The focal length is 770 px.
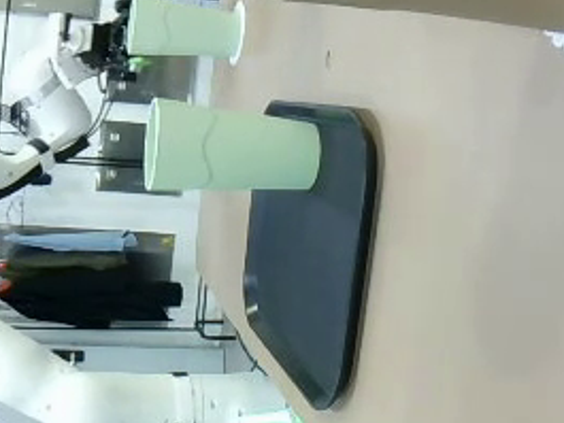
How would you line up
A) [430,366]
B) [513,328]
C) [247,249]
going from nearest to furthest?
[513,328] → [430,366] → [247,249]

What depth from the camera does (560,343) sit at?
0.370 metres

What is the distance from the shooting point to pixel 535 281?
394 millimetres

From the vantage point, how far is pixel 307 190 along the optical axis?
0.754 metres

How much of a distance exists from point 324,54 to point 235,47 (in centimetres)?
38.8

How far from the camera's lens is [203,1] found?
440.1 cm

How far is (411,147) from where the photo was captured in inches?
21.74

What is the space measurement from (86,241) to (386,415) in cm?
408.8

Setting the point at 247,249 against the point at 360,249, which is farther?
the point at 247,249

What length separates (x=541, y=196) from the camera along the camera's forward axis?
0.395 metres

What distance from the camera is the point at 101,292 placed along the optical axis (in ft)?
14.632

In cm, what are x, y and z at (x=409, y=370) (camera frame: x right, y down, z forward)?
(8.9, 11.1, 52.6)

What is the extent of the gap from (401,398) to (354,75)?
0.283m

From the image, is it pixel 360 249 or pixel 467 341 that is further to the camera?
pixel 360 249

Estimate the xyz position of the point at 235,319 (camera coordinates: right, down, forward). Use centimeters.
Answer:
(-6.2, 14.2, 100.5)

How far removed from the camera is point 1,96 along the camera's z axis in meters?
4.165

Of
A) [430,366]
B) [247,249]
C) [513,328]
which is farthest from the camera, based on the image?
[247,249]

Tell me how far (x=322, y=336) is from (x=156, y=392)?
532 millimetres

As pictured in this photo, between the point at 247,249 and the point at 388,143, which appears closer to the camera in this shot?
the point at 388,143

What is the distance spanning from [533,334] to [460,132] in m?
0.148

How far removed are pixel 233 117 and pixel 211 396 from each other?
586 mm

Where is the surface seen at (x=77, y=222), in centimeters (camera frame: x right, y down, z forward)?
(-120.3, 5.4, 444.3)

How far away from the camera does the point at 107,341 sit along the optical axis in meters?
4.565
